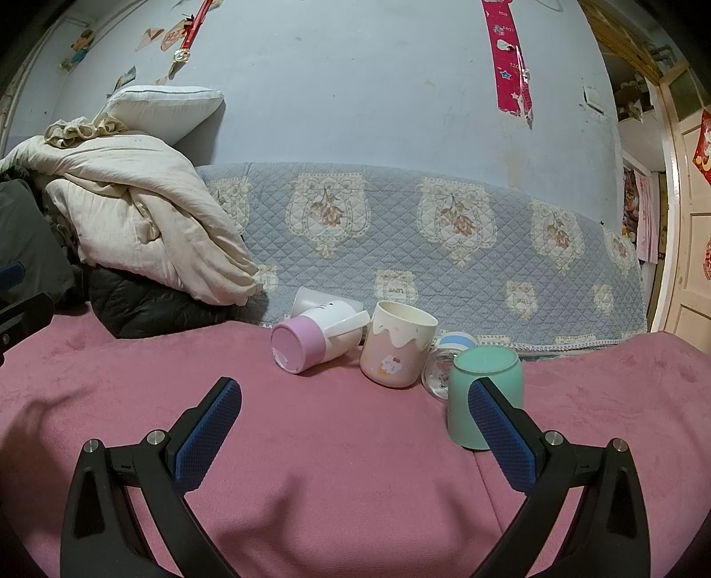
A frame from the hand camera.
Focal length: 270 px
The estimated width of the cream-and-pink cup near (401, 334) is 7.8 cm.
